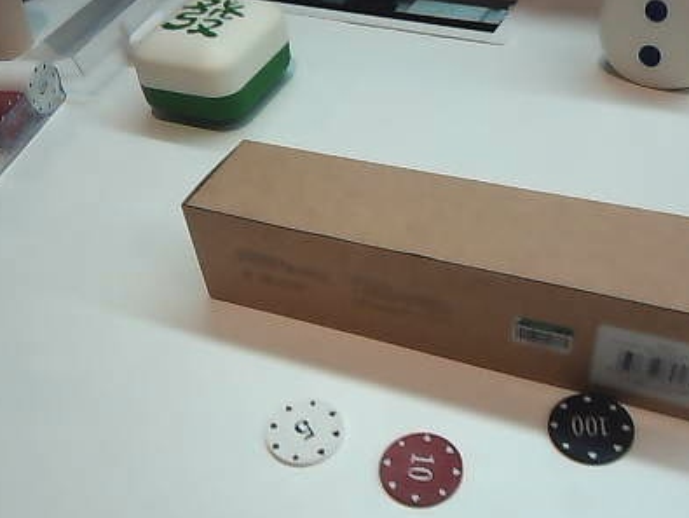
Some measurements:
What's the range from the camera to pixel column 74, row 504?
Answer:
Approx. 36.6cm
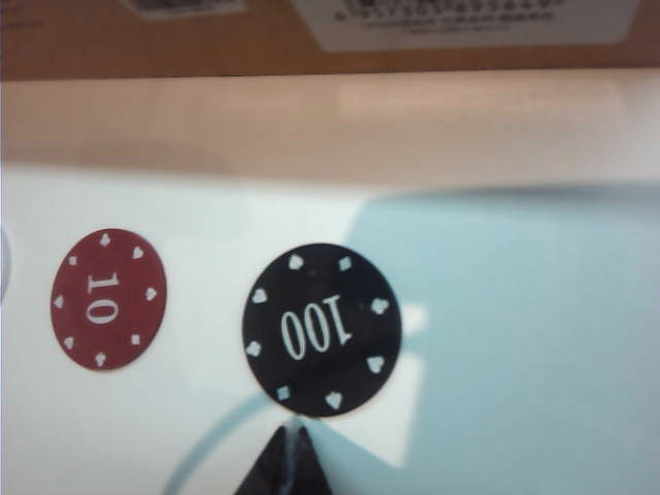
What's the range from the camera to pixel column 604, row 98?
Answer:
Approx. 9.6cm
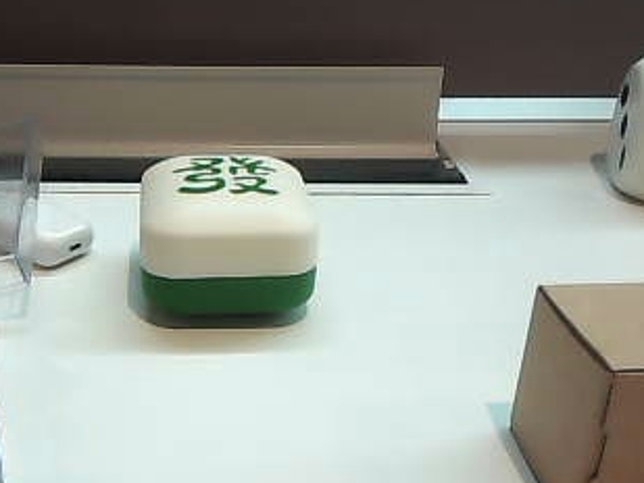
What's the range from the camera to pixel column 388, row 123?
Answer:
Approx. 71.8cm
